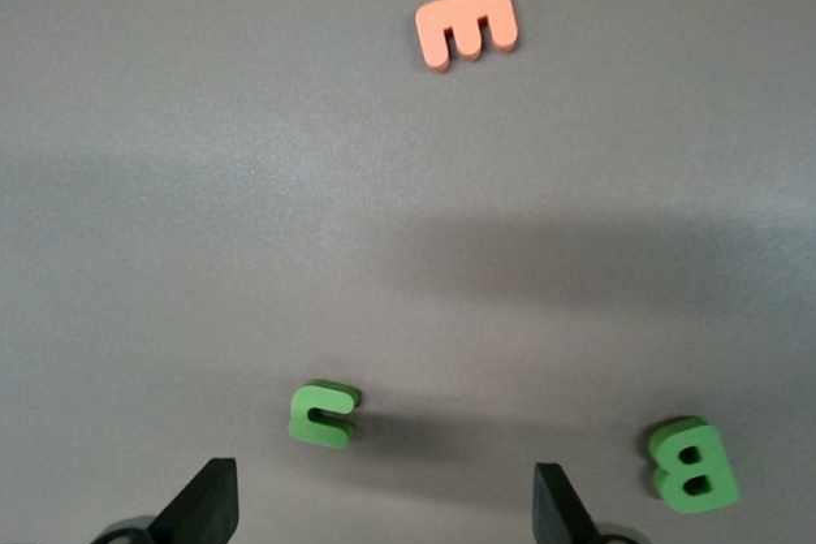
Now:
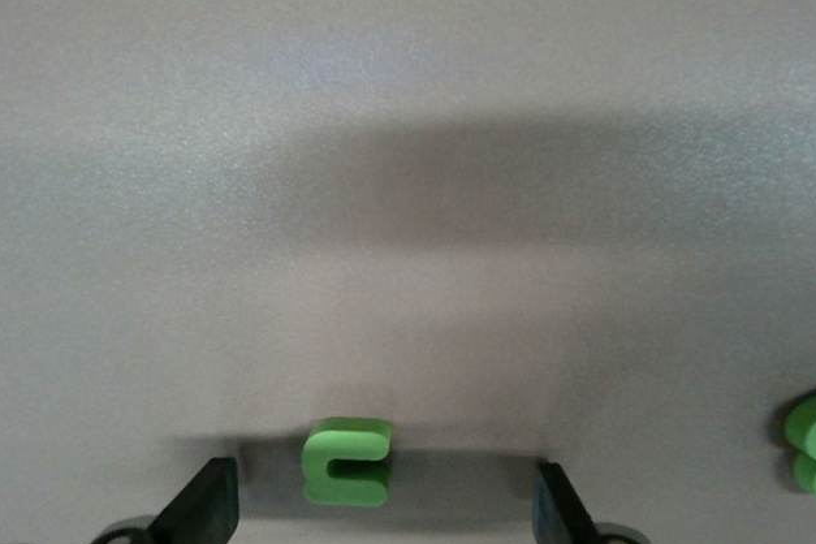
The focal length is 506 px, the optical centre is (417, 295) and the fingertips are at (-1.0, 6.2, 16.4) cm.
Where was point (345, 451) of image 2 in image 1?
[322, 403]
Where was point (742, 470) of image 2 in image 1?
[616, 474]
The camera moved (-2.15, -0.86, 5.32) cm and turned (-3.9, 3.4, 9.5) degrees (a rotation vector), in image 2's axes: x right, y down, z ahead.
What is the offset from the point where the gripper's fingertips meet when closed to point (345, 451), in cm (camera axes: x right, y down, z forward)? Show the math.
Same point in image 1: (322, 403)
Lens distortion: small
Corrected for the turn = (322, 403) rotated by (3.9, -3.4, -9.5) degrees = (309, 385)
Shift in y = 385 - 451 = -66 px
Pixels from centre = 385 - 295 = 90 px
Depth = (focal length · move down - pixels from centre · move ahead) / shift = (506 · (-0.86) - 90 · 5.32) / (-66) = (-435.16 - 478.8) / (-66) = -913.96 / (-66) = 13.8 cm
Right of the camera = (x - centre x) · depth / focal length = (345 - 417) · 13.8 / 506 = -2.0 cm
Down from the camera = (y - centre y) · depth / focal length = (451 - 295) · 13.8 / 506 = 4.3 cm
Offset = (right, down, depth) - fingertips = (-2.0, 4.3, 13.8) - (-1.0, 6.2, 16.4) = (-1.0, -1.9, -2.6) cm
Would the fingertips close on that exact spot? no
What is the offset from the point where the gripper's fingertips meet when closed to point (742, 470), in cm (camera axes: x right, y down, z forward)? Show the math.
Same point in image 1: (616, 474)
Lens distortion: small
Corrected for the turn = (616, 474) rotated by (3.9, -3.4, -9.5) degrees = (602, 402)
Shift in x = 602 - 742 = -140 px
Pixels from centre = 602 - 417 = 185 px
Depth = (focal length · move right - pixels from centre · move ahead) / shift = (506 · (-2.15) - 185 · 5.32) / (-140) = (-1087.9 - 984.2) / (-140) = -2072.1 / (-140) = 14.8 cm
Right of the camera = (x - centre x) · depth / focal length = (742 - 417) · 14.8 / 506 = 9.5 cm
Down from the camera = (y - centre y) · depth / focal length = (470 - 295) · 14.8 / 506 = 5.1 cm
Offset = (right, down, depth) - fingertips = (9.5, 5.1, 14.8) - (-1.0, 6.2, 16.4) = (10.5, -1.1, -1.6) cm
Would the fingertips close on that exact spot? no
